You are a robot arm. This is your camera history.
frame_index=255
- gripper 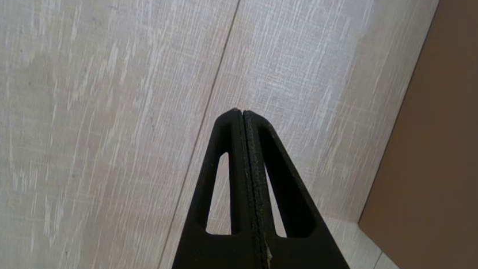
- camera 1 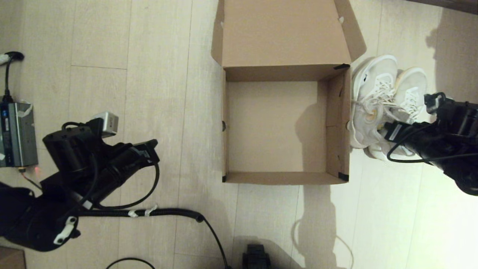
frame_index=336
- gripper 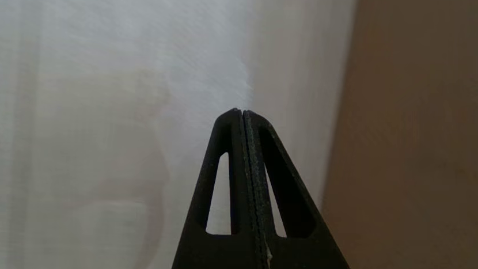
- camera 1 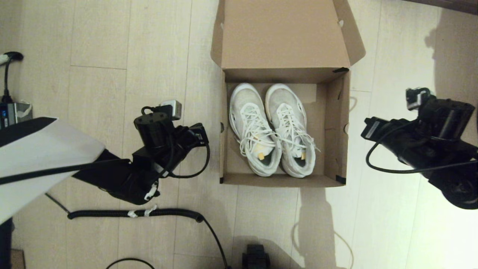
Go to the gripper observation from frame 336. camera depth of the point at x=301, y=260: 7.8 cm
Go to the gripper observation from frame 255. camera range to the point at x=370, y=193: 32.7 cm
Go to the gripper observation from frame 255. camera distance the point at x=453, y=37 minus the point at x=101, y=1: 4.1 cm
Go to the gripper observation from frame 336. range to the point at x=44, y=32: 14.9 cm
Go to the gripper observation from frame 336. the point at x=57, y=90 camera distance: 15.6 cm
